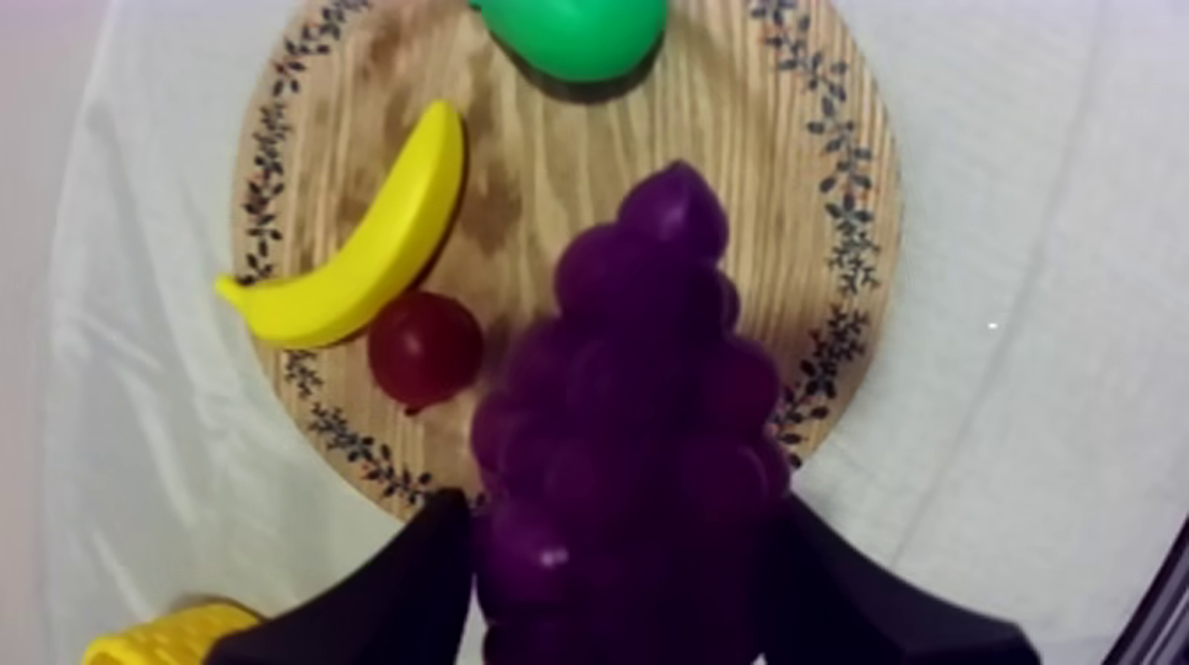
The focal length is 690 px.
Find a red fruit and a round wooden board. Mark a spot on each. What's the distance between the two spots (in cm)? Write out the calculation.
Red fruit: at (423, 335), depth ≈ 28.1 cm
Round wooden board: at (752, 105), depth ≈ 27.5 cm
Gap in the image plane ≈ 17.0 cm
Depth gap = 28.1 − 27.5 = 0.6 cm
Total distance = √(gap in the image plane² + depth gap²) = √(17.0² + 0.6²) = 17.0 cm
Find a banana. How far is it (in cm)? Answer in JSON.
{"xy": [303, 310], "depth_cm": 30.0}
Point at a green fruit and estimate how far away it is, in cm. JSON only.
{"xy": [584, 39], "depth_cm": 24.7}
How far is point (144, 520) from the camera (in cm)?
40.5
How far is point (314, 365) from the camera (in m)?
0.336
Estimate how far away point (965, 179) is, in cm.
26.2
